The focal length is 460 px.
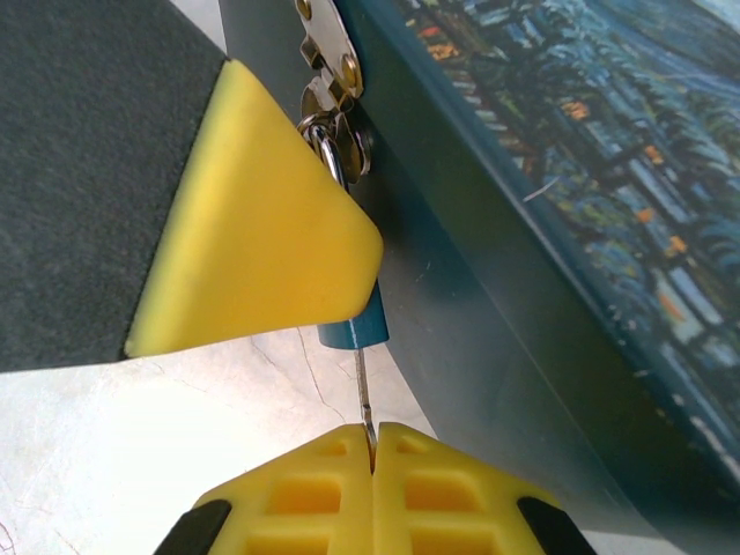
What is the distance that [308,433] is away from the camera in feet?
0.491

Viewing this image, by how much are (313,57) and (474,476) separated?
7.8cm

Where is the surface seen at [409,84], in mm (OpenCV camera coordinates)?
(6, -26, 61)

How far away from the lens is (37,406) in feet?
0.547

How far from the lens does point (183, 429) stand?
0.156 meters

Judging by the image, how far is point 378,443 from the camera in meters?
0.081

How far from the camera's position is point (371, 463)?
7.4 cm

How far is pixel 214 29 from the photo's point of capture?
20.8 centimetres

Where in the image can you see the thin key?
[363, 387]

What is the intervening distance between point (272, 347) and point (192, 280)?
11.2cm

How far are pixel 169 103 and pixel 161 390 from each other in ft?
0.453

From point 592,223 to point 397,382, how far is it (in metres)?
0.109

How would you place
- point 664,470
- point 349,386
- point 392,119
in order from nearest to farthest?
point 664,470
point 392,119
point 349,386

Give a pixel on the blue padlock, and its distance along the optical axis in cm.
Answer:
(352, 332), 7.8 cm

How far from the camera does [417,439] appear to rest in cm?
8.3

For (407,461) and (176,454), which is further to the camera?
(176,454)

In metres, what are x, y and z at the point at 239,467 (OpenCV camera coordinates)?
(-0.041, 0.062, 0.150)

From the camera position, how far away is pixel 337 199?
66mm

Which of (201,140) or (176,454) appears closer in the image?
(201,140)
